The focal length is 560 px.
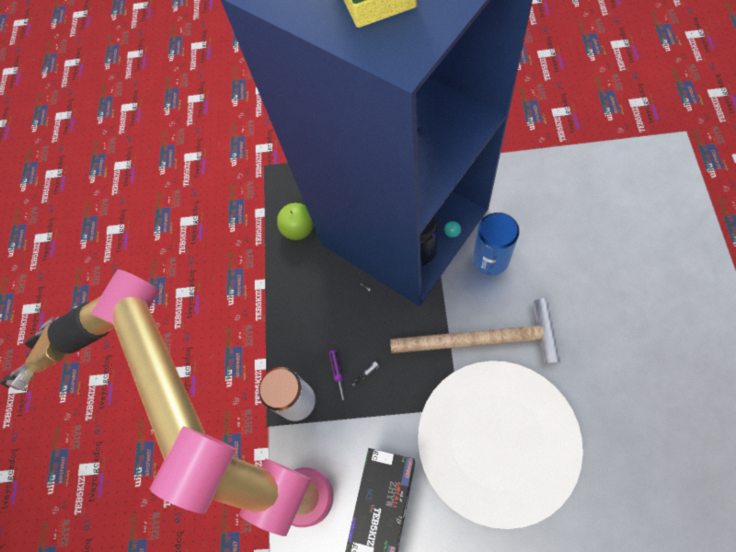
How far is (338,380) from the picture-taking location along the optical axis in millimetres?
941

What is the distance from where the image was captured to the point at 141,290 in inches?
31.21

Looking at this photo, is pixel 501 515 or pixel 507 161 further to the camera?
pixel 507 161

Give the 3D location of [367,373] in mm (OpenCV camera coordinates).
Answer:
(-1, 165, 944)

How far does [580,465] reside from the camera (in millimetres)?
851

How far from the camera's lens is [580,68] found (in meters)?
2.17

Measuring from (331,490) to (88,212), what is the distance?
5.704 feet

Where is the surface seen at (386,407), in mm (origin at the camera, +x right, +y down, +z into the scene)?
(32, 219, 929)

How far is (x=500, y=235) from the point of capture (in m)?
0.89

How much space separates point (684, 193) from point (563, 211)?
22.2 cm

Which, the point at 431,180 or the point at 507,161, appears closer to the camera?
the point at 431,180

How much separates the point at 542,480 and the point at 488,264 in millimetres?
355

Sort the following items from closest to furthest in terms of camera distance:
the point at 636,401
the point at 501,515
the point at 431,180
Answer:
1. the point at 431,180
2. the point at 501,515
3. the point at 636,401

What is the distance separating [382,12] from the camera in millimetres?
495

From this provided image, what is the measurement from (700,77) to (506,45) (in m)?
1.85

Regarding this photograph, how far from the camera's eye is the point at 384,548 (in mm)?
768

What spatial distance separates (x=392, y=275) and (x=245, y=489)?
426 millimetres

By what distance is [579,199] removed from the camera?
103.9 centimetres

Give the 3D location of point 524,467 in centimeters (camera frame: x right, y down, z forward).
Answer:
(24.5, 30.0, 86.9)

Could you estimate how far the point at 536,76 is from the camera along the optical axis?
2.18 m

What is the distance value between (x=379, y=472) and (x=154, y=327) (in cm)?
37.9

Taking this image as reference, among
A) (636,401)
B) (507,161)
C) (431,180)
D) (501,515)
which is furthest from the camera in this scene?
(507,161)

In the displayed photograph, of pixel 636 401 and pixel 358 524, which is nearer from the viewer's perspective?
pixel 358 524
